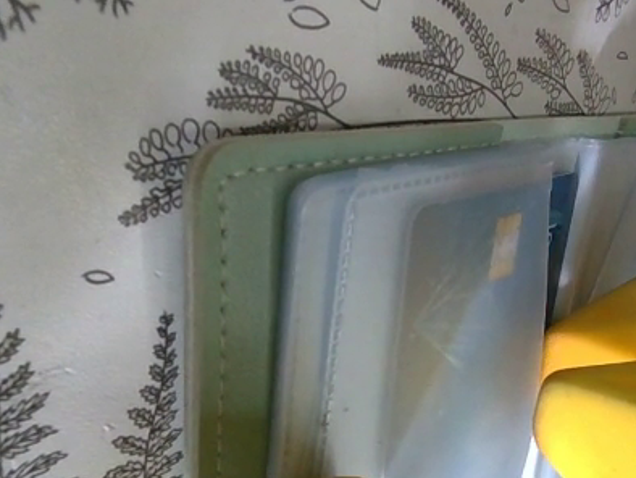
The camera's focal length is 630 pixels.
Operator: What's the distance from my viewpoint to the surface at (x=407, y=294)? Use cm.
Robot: 9.3cm
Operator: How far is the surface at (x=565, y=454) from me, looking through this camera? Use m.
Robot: 0.107m
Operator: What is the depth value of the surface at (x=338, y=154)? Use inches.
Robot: 3.2in
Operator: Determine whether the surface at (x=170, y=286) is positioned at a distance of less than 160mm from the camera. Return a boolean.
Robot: true
